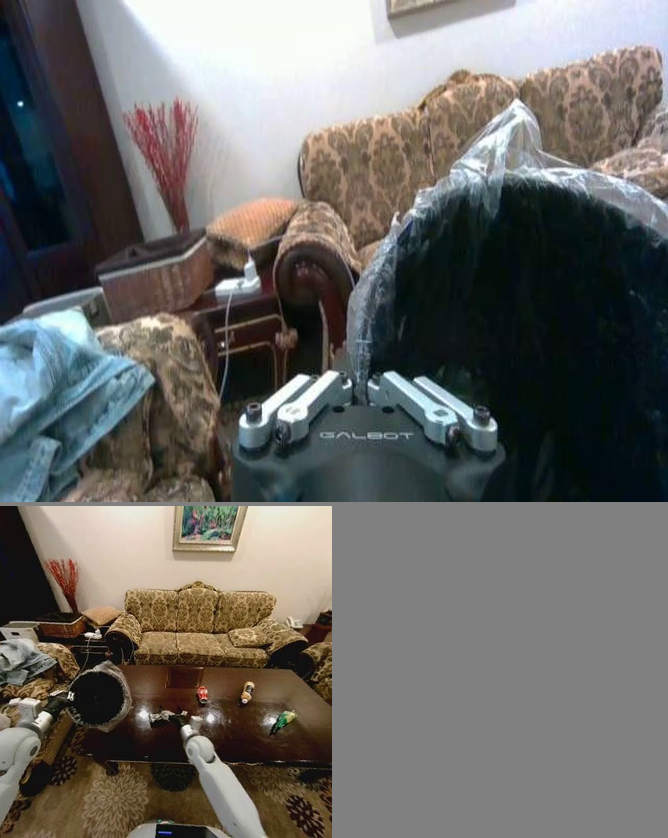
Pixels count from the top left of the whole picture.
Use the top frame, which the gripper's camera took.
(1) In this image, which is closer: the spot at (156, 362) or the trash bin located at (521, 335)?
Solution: The trash bin located at (521, 335)
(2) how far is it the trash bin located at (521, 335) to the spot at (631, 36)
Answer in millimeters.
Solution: 2699mm
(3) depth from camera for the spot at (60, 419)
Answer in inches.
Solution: 29.8in
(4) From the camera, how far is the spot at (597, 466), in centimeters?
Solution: 25.3cm
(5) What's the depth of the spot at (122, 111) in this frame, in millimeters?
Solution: 2094mm
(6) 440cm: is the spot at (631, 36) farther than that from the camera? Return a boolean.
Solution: False
